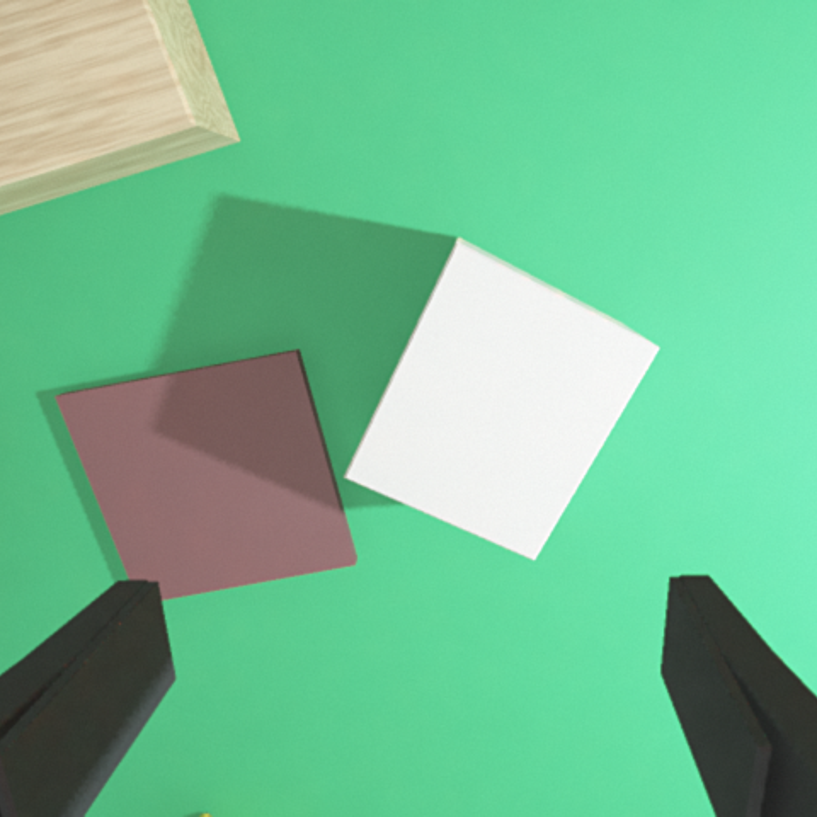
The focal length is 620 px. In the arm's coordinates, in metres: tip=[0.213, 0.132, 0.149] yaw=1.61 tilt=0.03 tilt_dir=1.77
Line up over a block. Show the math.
Block: at (74, 97)
Spot straight below the gripper: (443, 415)
Error right in the image ≈ -0.100 m
Error up in the image ≈ 0.088 m
Image right, in the arm's axes = (cos(yaw), sin(yaw)) = (cos(1.61), sin(1.61)) = (-0.039, 0.999)
Image up, in the arm's axes = (-sin(yaw), cos(yaw)) = (-0.999, -0.039)
Move = error right * image right + error up * image up = -0.100 * (-0.039, 0.999) + 0.088 * (-0.999, -0.039) = (-0.084, -0.103) m
Goal = tip + move = (0.213, 0.132) + (-0.084, -0.103) = (0.129, 0.029) m
Length of the move = sqrt((-0.084)^2 + (-0.103)^2) = 0.133 m
Lined up before the move (within 0.02 m)? 0.133 >= 0.02, so no
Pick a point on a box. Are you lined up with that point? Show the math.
Box: at (499, 402)
Spot straight below the gripper: (443, 415)
Error right in the image ≈ 0.017 m
Error up in the image ≈ 0.004 m
Image right, in the arm's axes = (cos(yaw), sin(yaw)) = (cos(1.61), sin(1.61)) = (-0.039, 0.999)
Image up, in the arm's axes = (-sin(yaw), cos(yaw)) = (-0.999, -0.039)
Move = error right * image right + error up * image up = 0.017 * (-0.039, 0.999) + 0.004 * (-0.999, -0.039) = (-0.005, 0.017) m
Goal = tip + move = (0.213, 0.132) + (-0.005, 0.017) = (0.208, 0.149) m
Length of the move = sqrt((-0.005)^2 + 0.017^2) = 0.018 m
Lined up (within 0.02 m)? 0.018 < 0.02, so yes
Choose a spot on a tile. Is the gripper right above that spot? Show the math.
Tile: at (213, 474)
Spot straight below the gripper: (443, 415)
Error right in the image ≈ -0.090 m
Error up in the image ≈ -0.037 m
Image right, in the arm's axes = (cos(yaw), sin(yaw)) = (cos(1.61), sin(1.61)) = (-0.039, 0.999)
Image up, in the arm's axes = (-sin(yaw), cos(yaw)) = (-0.999, -0.039)
Move = error right * image right + error up * image up = -0.090 * (-0.039, 0.999) + (-0.037) * (-0.999, -0.039) = (0.040, -0.088) m
Goal = tip + move = (0.213, 0.132) + (0.040, -0.088) = (0.253, 0.044) m
Length of the move = sqrt(0.040^2 + (-0.088)^2) = 0.097 m
Lined up (within 0.02 m)? 0.097 >= 0.02, so no
